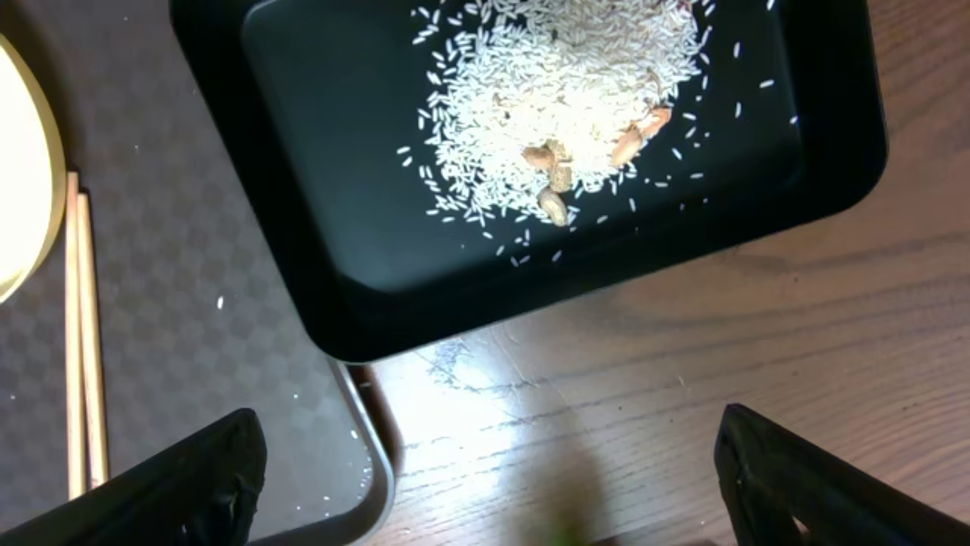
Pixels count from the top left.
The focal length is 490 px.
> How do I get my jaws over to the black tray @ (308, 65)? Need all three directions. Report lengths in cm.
8.5 centimeters left; 6.3 centimeters up; 18.7 centimeters forward.
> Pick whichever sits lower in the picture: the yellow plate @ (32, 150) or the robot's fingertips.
The robot's fingertips.
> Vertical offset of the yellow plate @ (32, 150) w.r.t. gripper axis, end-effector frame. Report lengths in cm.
2.5 centimeters up.
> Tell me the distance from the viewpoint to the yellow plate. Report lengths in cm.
24.2 centimeters.
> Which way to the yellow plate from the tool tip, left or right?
Left.
